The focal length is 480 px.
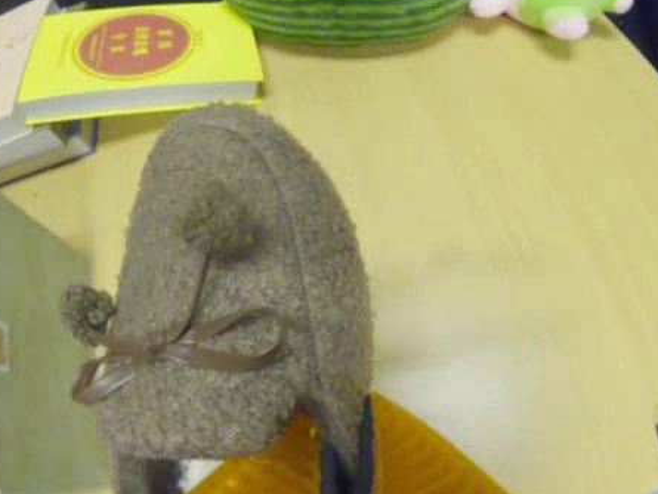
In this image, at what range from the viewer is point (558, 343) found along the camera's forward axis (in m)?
0.352

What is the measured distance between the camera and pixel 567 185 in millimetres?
412

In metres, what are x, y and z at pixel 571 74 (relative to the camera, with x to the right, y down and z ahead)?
(0.277, -0.223, 0.472)

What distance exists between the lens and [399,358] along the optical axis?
1.201ft

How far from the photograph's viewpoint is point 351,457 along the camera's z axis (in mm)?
111

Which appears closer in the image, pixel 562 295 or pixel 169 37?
pixel 562 295

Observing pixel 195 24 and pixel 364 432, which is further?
pixel 195 24

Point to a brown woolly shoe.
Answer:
(244, 290)

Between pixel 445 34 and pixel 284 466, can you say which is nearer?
pixel 284 466

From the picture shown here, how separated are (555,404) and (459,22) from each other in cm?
50.3

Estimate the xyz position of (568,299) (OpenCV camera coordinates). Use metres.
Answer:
(0.198, 0.052, 0.366)

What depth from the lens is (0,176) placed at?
482mm

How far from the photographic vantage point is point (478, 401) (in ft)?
1.122

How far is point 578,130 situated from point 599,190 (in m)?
0.081

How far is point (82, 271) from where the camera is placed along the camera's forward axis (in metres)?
0.422

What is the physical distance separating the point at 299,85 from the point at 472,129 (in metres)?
0.198

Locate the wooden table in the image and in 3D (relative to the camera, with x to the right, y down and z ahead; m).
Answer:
(570, 262), at (0.206, 0.017, 0.380)

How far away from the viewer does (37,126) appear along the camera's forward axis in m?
0.431

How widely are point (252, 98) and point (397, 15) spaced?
0.188 m
